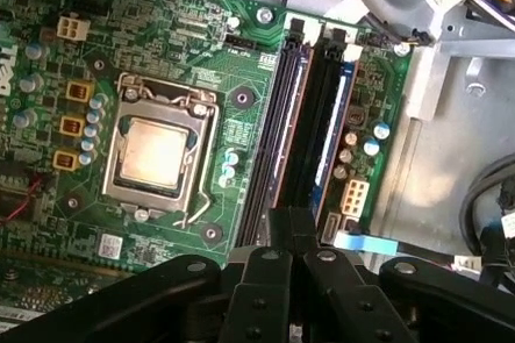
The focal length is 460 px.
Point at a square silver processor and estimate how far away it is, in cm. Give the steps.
Location: (167, 121)
Opposite edges: (150, 215), (171, 83)
Span in pixels = √((171 - 150)² + (215 - 83)²) = 134 px
Actual span ≈ 7.1 cm
Distance = focal length · actual span / span in pixels = 460 · 7.1 / 134 = 24.4 cm
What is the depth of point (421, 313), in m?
0.106
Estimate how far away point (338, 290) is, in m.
0.101
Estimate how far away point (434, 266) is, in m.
0.116
